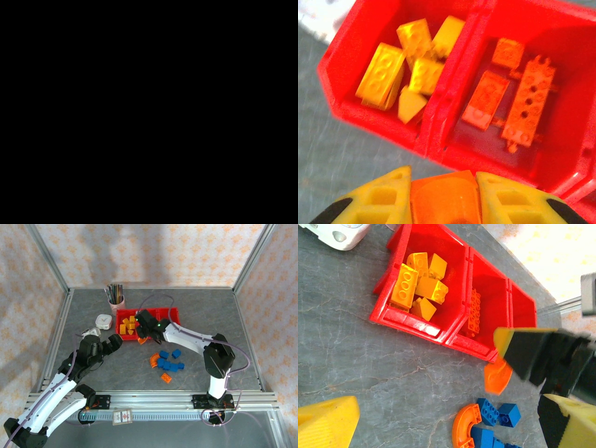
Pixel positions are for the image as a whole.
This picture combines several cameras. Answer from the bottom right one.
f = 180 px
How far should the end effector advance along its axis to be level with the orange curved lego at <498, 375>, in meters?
approximately 0.120 meters
